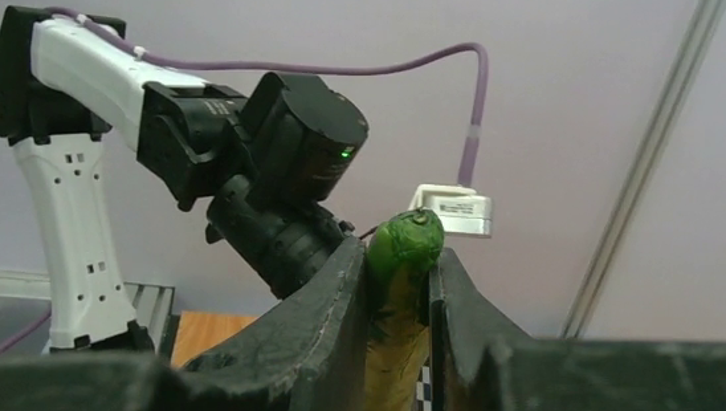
### Can you tell how far the surface at (570, 322) is from the camera?
Depth: 107.2 cm.

### Depth of the long green cucumber at (394, 336) from the viewer?
Maybe 8.7 cm.

### Please compute the straight-line distance between the long green cucumber at (394, 336) and the surface at (453, 294).
Straight line: 2.1 cm.

### how far the surface at (133, 175) from the surface at (643, 142)
Roughly 81.4 cm in a straight line.

### I need to know which is nearer the camera, the surface at (133, 175) or the surface at (199, 151).
It's the surface at (199, 151).

### Depth estimate for the surface at (455, 69), please.
That's 83.3 cm.

